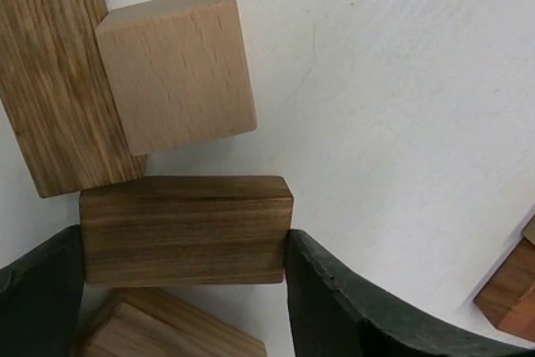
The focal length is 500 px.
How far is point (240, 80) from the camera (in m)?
0.109
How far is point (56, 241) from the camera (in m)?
0.131
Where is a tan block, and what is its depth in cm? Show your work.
Location: (173, 55)
Opposite edges: (111, 85), (245, 56)
Span in the image = √((245 − 111)² + (85 − 56)²) = 137 px
Actual span ≈ 2.9 cm
Depth = focal length × actual span / span in the image = 500 × 2.9 / 137 = 10.6 cm
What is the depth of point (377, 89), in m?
0.143
